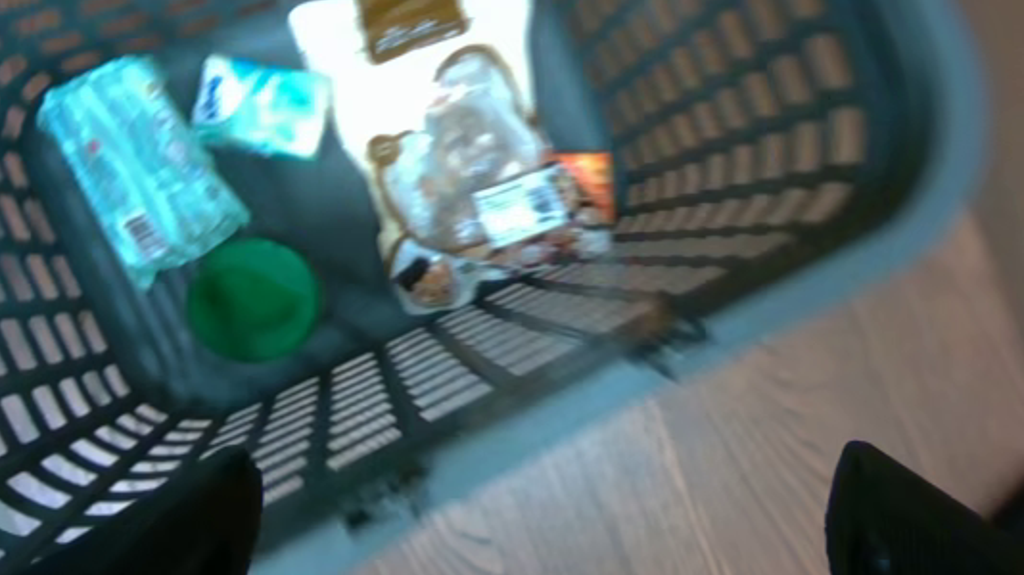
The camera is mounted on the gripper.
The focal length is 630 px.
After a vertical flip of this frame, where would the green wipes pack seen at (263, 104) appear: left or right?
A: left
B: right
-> A: left
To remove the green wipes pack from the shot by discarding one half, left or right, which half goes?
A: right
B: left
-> B: left
